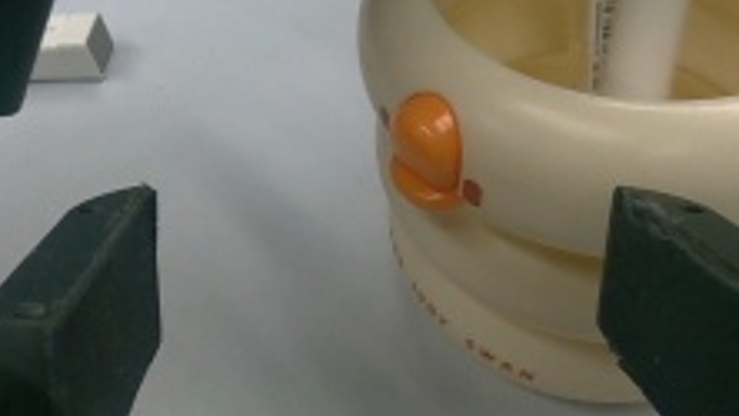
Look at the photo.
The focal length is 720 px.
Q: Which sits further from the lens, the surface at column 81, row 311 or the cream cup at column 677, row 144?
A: the cream cup at column 677, row 144
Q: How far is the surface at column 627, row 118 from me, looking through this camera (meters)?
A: ~0.109 meters
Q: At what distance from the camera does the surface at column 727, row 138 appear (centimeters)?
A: ~10.8 centimeters
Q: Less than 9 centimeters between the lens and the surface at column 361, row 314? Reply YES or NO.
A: NO
